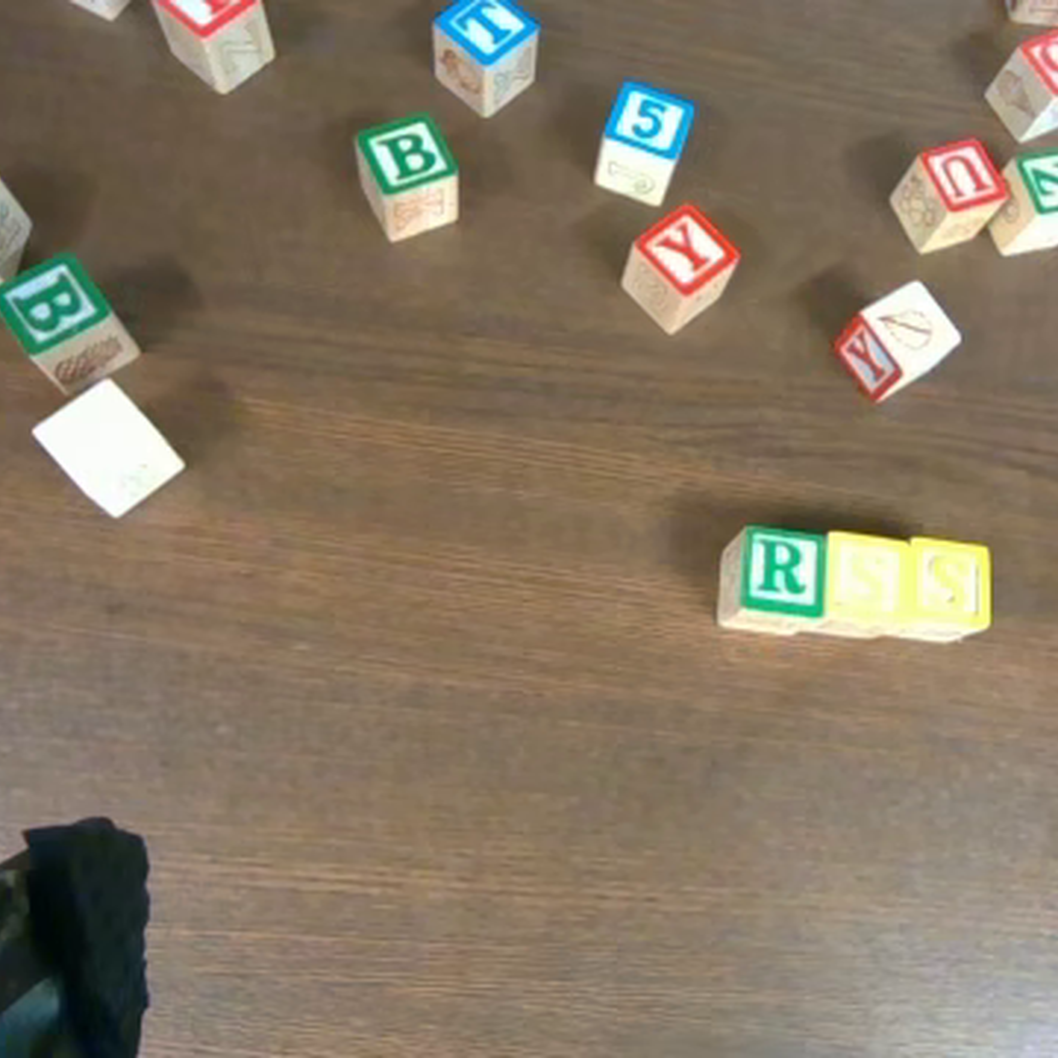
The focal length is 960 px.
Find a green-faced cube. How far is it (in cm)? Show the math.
Position in the image: (404, 160)
Opposite edges: (364, 191), (453, 161)
Span in pixels = sqrt((453 - 364)**2 + (191 - 161)**2) = 94 px
True span ~ 3.5 cm
Distance from the camera = focal length * true span / span in pixels = 960 * 3.5 / 94 = 35.7 cm
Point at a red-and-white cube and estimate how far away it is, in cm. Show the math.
Position in the image: (680, 268)
Opposite edges: (643, 304), (718, 229)
Span in pixels = sqrt((718 - 643)**2 + (304 - 229)**2) = 106 px
True span ~ 4.0 cm
Distance from the camera = focal length * true span / span in pixels = 960 * 4.0 / 106 = 36.2 cm
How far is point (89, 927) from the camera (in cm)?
8.4
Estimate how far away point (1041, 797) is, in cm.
35.2
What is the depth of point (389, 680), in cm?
33.1
